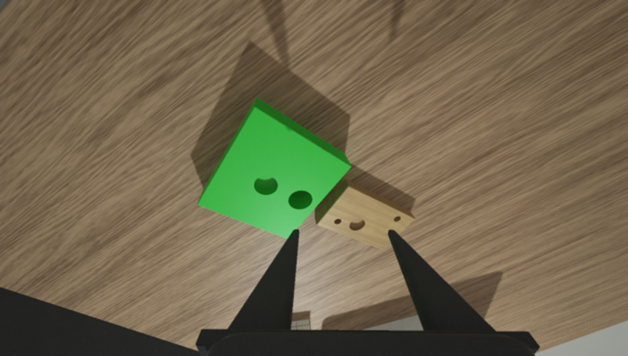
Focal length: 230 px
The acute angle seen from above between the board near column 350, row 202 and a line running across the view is 33 deg.
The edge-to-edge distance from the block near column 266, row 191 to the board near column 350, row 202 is 1.6 cm.
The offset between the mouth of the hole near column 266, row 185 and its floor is 0.6 cm.
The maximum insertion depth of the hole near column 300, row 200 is 1.7 cm.
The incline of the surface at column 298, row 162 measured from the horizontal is 0 deg.
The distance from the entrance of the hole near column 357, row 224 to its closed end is 0.4 cm.
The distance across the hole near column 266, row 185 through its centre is 1.8 cm.
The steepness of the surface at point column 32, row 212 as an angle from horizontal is 0 deg.
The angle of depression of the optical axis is 55 deg.
